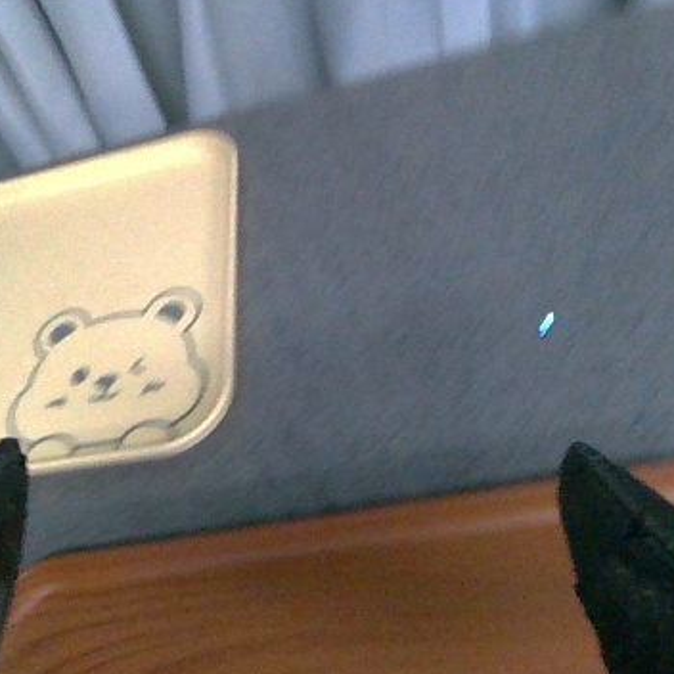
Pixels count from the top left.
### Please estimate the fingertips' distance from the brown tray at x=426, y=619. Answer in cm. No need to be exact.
23

